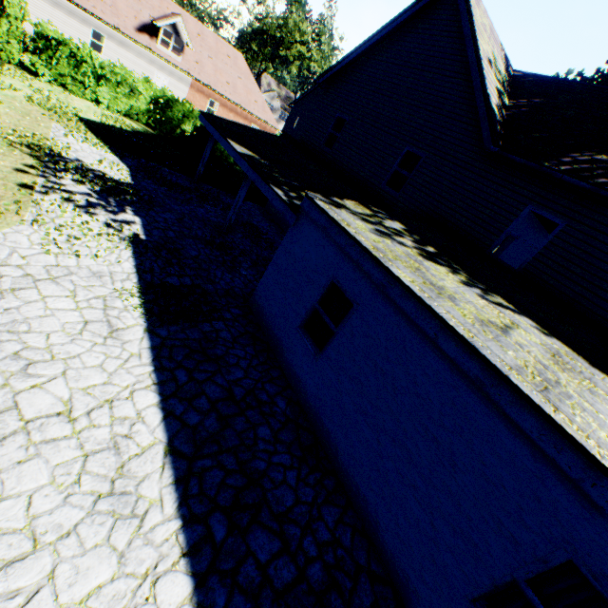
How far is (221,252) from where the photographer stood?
10469 mm

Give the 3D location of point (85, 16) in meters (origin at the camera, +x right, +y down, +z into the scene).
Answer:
(-17.13, -22.58, 23.89)

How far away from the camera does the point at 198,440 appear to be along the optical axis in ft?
15.6

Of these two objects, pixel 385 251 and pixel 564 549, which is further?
pixel 385 251

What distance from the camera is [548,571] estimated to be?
3.52m

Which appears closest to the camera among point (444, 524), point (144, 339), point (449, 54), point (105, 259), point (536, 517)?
point (536, 517)

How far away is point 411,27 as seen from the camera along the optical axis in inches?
466

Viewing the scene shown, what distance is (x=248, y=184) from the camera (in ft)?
36.0

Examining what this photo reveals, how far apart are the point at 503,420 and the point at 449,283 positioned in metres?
2.60

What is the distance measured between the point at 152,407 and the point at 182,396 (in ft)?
1.74

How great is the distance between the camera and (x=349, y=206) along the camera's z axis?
750cm

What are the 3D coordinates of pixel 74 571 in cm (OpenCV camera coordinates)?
(-230, 268, 304)

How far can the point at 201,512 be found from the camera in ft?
13.2

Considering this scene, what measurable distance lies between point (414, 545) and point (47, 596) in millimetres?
4388

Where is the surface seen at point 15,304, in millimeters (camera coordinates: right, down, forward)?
(-4720, 8, 4977)

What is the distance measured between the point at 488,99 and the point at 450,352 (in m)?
8.67

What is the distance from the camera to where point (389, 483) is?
191 inches

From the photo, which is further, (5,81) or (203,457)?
(5,81)

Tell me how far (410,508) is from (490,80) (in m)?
12.1

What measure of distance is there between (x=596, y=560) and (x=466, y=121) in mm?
10999

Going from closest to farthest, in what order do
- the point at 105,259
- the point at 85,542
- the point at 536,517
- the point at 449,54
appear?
1. the point at 85,542
2. the point at 536,517
3. the point at 105,259
4. the point at 449,54

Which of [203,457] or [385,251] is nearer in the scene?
[203,457]

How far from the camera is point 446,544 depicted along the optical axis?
13.5 feet
